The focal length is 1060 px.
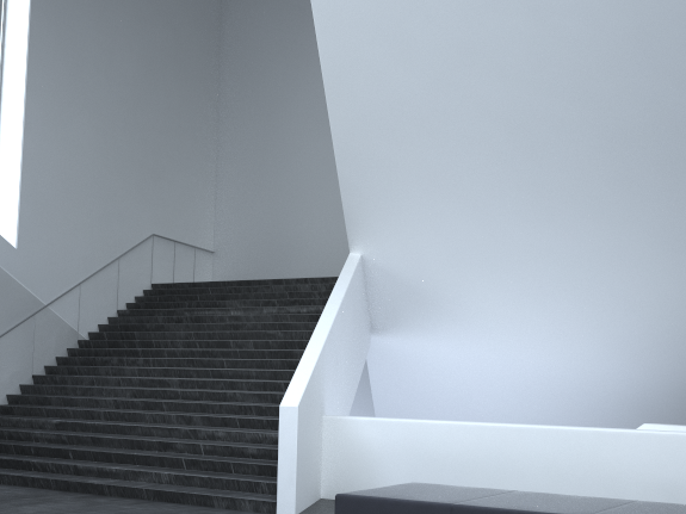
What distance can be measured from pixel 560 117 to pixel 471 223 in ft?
9.58

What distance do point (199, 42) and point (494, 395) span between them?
12125mm

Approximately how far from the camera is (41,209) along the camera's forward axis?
19183 millimetres

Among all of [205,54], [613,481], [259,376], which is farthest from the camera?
[205,54]

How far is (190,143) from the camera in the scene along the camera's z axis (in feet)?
83.4

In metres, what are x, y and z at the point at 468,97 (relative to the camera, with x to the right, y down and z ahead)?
(1.66, -2.12, 14.03)

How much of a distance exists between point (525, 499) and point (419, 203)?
7510 mm

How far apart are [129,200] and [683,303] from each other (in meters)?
12.2

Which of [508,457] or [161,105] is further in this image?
[161,105]

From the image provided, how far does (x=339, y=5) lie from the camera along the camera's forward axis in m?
14.1

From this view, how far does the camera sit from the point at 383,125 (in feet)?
50.5

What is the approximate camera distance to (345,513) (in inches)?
369

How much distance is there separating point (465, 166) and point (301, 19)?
12.2 m

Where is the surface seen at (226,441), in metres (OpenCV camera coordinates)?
(-1.62, 2.56, 14.60)

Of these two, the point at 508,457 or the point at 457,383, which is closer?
the point at 508,457

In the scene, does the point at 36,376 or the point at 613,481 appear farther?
the point at 36,376

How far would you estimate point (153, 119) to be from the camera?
23555 millimetres

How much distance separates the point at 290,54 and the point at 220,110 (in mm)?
2449

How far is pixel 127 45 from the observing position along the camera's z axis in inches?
882

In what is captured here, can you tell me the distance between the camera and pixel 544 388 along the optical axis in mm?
18116

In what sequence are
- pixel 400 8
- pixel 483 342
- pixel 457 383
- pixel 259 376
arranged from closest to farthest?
pixel 400 8 < pixel 259 376 < pixel 483 342 < pixel 457 383

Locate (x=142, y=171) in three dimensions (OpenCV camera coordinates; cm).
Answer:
(-436, -187, 2302)

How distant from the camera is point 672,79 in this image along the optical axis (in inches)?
476
